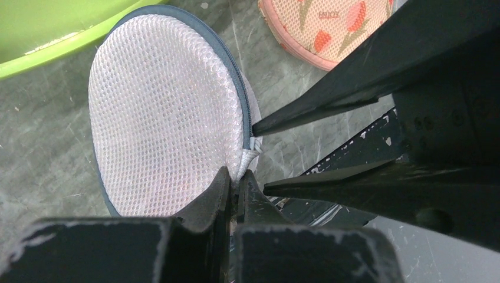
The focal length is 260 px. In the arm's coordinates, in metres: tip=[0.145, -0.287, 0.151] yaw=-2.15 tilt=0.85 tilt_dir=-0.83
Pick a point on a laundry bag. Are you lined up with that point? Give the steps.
Laundry bag: pixel (165, 112)
Where the gripper would land, going straight down: (209, 149)
Offset right in the picture ~ -0.042 m
Offset up in the picture ~ 0.036 m
Picture right, in the arm's axes = (cos(yaw), sin(yaw)) = (cos(-2.15), sin(-2.15)) = (-0.547, -0.837)
Picture up, in the arm's axes = (-sin(yaw), cos(yaw)) = (0.837, -0.547)
Move = offset right * picture right + offset up * picture up = -0.042 * (-0.547, -0.837) + 0.036 * (0.837, -0.547) = (0.053, 0.015) m
Target = tip + move = (0.145, -0.287) + (0.053, 0.015) = (0.198, -0.272) m
Length of the move = sqrt(0.053**2 + 0.015**2) = 0.055 m
Lined up (within 0.02 m)? 0.055 >= 0.02, so no
